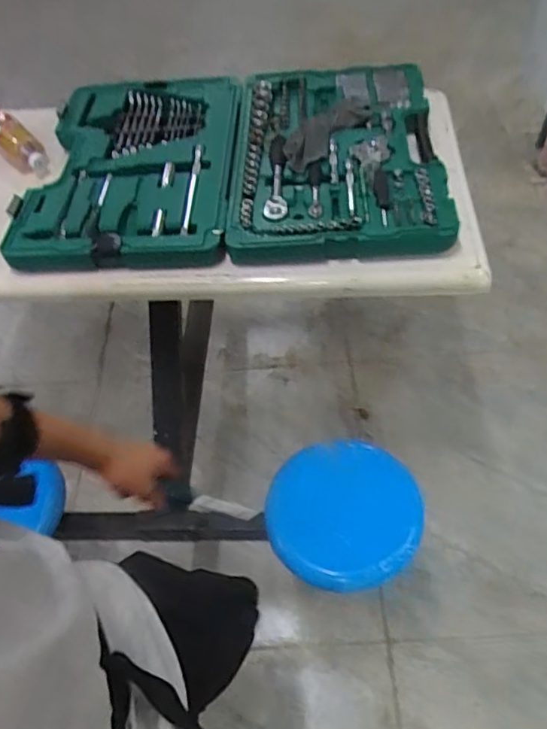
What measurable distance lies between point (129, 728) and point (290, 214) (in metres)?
0.778

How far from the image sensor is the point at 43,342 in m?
1.978

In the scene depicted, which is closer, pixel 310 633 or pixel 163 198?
pixel 163 198

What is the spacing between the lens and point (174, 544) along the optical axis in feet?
3.743

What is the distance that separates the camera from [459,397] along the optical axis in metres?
1.651

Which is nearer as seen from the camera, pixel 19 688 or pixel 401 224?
pixel 19 688

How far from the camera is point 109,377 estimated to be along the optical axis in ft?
6.178

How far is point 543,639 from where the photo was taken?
4.118ft

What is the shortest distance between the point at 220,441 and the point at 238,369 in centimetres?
29.6

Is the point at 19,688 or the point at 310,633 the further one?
the point at 310,633

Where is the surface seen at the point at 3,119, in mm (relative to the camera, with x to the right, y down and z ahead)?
(-573, -520, 1191)

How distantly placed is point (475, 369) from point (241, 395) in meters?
0.720

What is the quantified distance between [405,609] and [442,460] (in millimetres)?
412

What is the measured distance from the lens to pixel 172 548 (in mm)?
1142

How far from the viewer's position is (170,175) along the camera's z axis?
1052 mm

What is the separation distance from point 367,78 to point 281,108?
21.3cm

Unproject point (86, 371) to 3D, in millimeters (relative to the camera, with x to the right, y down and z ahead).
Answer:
(-635, 23, 1917)

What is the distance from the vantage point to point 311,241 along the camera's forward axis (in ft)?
3.016

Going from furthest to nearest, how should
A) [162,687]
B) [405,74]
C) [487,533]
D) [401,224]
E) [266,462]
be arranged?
1. [266,462]
2. [487,533]
3. [405,74]
4. [401,224]
5. [162,687]

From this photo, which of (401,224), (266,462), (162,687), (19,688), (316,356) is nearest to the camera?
(19,688)

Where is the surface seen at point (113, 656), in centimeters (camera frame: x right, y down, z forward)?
(-13.3, 24.3, 47.1)

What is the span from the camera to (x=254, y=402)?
173.3cm

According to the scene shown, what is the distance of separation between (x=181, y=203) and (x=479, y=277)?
529mm
